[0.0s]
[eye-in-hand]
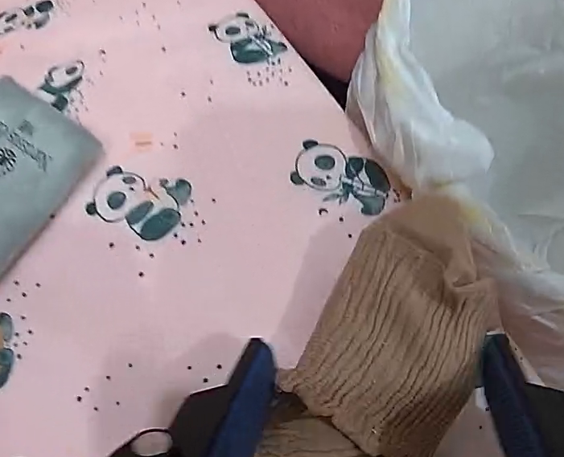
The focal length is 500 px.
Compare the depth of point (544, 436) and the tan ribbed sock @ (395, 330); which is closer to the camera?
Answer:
point (544, 436)
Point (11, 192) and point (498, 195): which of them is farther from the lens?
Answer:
point (498, 195)
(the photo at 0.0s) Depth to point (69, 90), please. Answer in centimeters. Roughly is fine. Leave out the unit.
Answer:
18
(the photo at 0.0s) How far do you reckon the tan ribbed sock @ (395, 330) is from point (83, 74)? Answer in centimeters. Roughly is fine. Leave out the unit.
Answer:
16
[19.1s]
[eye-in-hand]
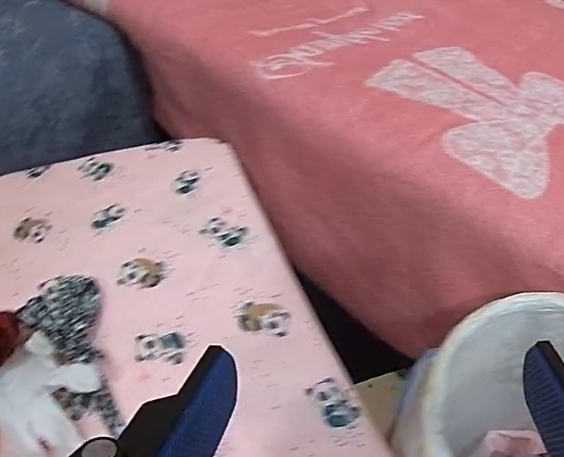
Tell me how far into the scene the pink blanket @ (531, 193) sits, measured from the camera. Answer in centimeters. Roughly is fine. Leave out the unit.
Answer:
38
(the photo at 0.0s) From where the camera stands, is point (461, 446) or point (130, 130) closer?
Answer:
point (461, 446)
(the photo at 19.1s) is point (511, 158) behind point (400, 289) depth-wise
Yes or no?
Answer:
no
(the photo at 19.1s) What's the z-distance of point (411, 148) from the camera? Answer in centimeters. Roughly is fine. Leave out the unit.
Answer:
42
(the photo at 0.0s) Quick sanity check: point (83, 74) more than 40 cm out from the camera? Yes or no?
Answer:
no
